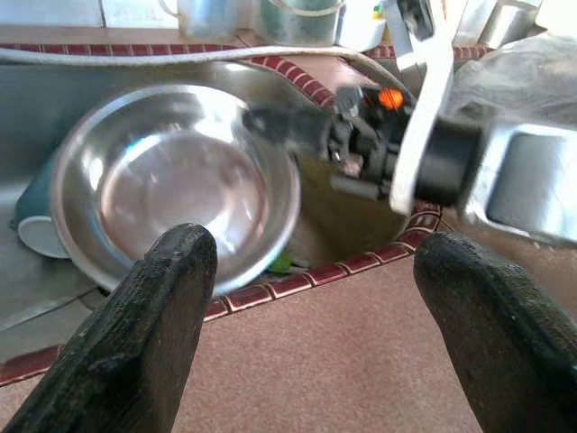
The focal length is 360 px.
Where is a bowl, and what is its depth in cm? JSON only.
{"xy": [165, 157], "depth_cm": 26.2}
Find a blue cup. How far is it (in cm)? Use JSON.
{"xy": [32, 223], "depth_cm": 30.3}
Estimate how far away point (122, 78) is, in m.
0.363
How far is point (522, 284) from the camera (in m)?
0.069
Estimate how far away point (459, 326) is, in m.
0.080
